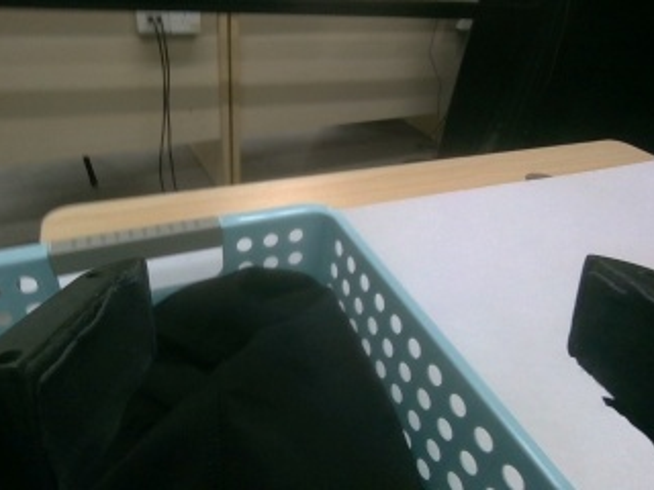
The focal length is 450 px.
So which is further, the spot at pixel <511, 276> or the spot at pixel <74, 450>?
spot at pixel <511, 276>
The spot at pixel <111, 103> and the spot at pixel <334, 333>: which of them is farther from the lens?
spot at pixel <111, 103>
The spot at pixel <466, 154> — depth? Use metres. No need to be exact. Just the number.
1.7
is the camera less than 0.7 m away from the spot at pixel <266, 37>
No.
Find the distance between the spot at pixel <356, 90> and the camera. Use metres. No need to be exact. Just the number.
1.6
